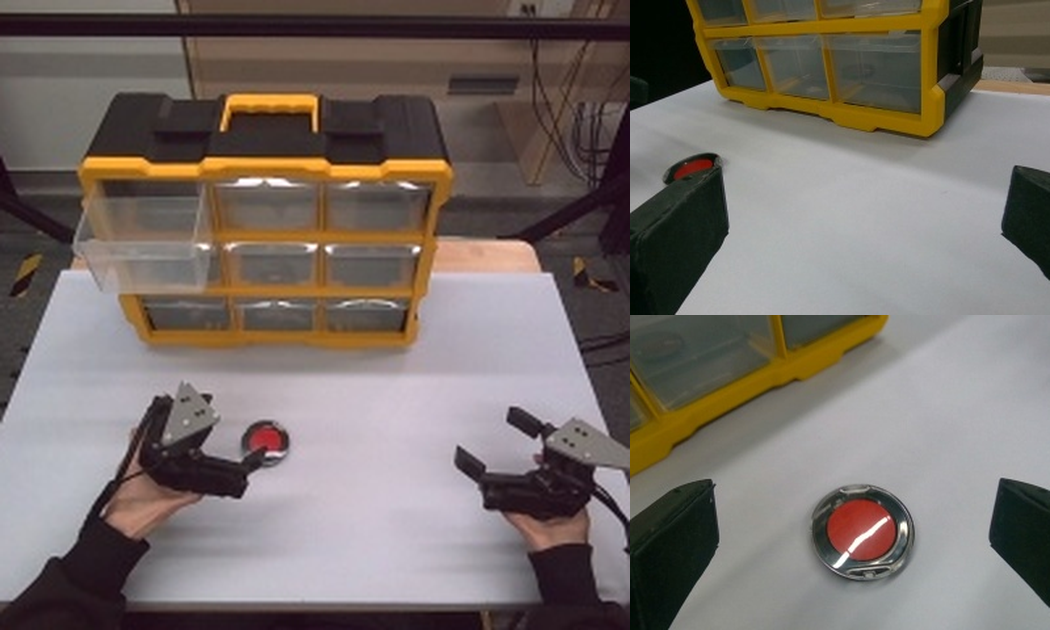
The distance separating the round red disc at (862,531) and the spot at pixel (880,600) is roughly 4 centimetres.
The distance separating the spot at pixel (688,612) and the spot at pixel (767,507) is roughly 7 centimetres.
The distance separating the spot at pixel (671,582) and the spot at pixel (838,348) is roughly 27 centimetres.
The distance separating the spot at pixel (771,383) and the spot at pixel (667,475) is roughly 12 centimetres.
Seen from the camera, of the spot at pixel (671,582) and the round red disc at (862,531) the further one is the round red disc at (862,531).
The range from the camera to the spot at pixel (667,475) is 21 centimetres.
